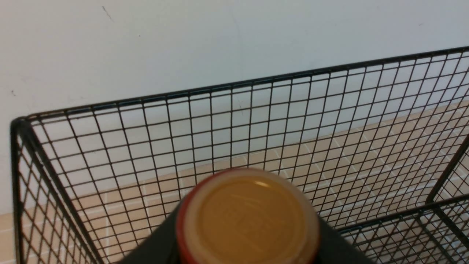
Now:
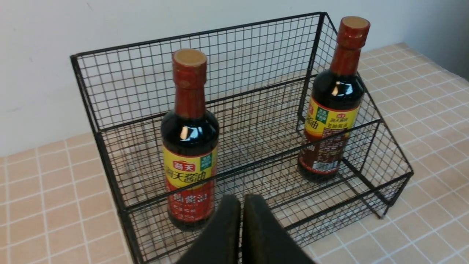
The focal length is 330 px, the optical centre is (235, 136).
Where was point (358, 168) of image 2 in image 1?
out of view
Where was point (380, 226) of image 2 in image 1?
out of view
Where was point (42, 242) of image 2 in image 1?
out of view
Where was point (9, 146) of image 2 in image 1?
out of view
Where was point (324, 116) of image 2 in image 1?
out of view
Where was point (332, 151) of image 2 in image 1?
out of view
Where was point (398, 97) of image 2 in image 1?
out of view
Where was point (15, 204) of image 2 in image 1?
out of view
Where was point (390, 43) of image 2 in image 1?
out of view
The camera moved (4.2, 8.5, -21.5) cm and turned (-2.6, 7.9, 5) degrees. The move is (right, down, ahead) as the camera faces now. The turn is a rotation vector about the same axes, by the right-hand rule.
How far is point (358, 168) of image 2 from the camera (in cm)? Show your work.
In image 1: out of view, so can't triangulate
Estimated depth ≈ 59.8 cm
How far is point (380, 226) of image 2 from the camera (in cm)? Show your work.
In image 1: out of view, so can't triangulate
Estimated depth ≈ 51.2 cm
